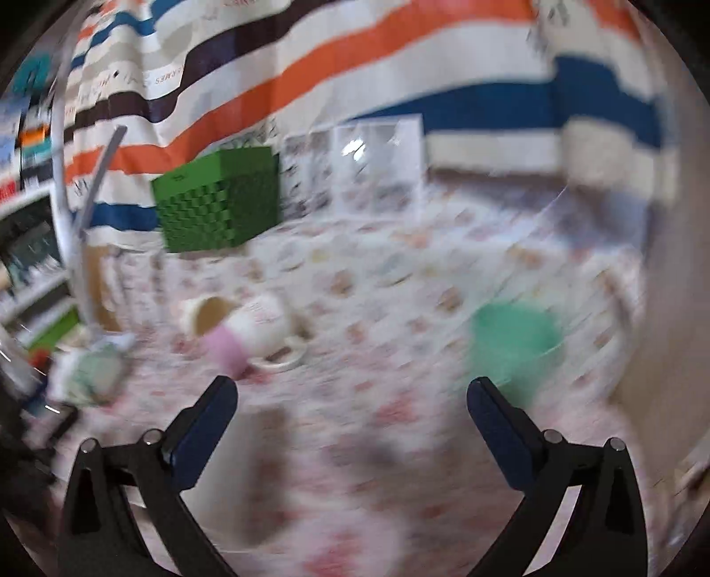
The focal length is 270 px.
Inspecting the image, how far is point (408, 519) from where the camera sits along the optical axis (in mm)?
152

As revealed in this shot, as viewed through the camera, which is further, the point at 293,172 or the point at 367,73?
the point at 293,172

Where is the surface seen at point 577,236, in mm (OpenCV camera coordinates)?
(289, -81, 255)

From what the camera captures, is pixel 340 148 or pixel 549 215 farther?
pixel 340 148

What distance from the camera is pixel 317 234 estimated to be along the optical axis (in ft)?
1.072

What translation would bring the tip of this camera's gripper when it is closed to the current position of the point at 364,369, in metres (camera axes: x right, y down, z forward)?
(0.013, 0.047, 0.191)

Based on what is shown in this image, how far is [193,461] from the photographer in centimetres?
6.3

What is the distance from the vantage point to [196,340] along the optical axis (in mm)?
340

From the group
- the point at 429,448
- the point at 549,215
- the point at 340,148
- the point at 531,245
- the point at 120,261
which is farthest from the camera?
the point at 120,261

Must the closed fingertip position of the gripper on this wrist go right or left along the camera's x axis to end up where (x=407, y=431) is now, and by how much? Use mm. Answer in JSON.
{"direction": "right", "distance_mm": 49}

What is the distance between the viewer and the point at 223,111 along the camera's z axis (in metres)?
0.333

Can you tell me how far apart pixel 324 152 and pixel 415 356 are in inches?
12.79

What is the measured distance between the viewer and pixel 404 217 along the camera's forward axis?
1.184ft

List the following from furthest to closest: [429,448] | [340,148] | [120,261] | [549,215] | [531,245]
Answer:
[120,261] > [340,148] > [549,215] > [531,245] > [429,448]

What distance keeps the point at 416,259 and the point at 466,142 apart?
166 mm

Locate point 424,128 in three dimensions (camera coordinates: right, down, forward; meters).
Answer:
(0.102, -0.248, 0.328)

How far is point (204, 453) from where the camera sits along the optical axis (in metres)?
0.070

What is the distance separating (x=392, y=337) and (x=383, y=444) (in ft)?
0.512

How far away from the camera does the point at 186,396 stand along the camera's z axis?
28.1 centimetres

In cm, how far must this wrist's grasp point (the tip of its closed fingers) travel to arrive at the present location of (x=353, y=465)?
12.9

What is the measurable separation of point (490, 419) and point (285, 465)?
0.633 ft

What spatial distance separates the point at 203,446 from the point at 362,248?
0.865ft

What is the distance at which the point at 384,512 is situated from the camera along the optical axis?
160 millimetres

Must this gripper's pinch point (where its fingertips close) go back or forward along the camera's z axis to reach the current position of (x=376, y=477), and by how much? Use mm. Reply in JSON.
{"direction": "forward", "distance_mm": 61}

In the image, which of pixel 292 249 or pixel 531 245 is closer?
pixel 531 245

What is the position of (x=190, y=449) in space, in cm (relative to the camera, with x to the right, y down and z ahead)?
(-5.0, 4.6, 6.3)

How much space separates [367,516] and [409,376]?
0.170 metres
